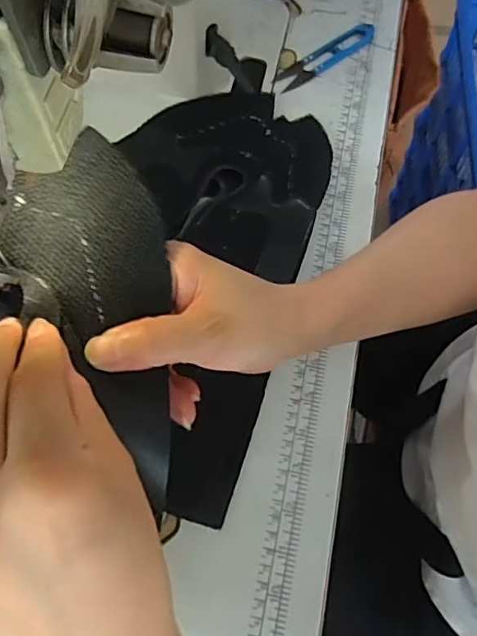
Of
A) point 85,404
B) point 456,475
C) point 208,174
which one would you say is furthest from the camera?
point 208,174

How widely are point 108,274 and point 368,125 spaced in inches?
13.35

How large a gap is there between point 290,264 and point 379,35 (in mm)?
296

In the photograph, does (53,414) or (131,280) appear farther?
(131,280)

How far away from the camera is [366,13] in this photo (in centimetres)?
53.9

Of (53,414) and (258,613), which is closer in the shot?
(53,414)

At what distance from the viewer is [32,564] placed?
17.5 cm

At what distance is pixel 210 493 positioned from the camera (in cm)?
40.1

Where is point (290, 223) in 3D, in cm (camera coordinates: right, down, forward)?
(4.2, -7.9, 42.6)

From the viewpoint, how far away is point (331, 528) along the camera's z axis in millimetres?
396

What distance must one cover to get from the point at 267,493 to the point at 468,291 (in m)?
0.21

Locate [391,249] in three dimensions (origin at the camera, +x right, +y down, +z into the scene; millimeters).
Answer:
(103, -49, 358)

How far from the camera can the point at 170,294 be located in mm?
261

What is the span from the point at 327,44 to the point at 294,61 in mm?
39

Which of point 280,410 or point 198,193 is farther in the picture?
point 198,193

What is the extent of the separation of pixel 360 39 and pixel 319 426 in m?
0.39

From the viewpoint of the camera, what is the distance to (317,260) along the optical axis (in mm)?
449

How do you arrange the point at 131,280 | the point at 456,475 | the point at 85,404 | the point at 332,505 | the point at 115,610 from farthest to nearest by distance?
the point at 332,505, the point at 456,475, the point at 131,280, the point at 85,404, the point at 115,610

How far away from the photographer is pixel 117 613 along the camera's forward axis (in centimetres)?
19.1

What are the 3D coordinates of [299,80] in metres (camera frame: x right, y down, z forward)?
(0.061, -0.239, 0.507)

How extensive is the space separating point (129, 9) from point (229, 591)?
0.37 metres

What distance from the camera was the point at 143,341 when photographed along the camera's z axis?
24.9 centimetres

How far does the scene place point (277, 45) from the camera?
20.87 inches
